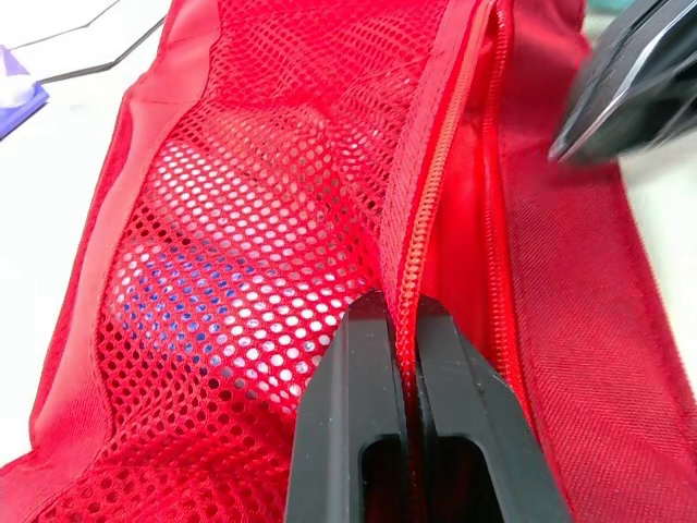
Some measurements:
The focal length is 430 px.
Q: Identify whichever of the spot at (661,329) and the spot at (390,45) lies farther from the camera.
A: spot at (390,45)
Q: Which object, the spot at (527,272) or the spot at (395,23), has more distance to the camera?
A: spot at (395,23)
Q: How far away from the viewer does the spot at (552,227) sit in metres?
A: 0.124
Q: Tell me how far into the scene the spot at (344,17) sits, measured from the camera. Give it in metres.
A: 0.154
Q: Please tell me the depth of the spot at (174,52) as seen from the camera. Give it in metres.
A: 0.173
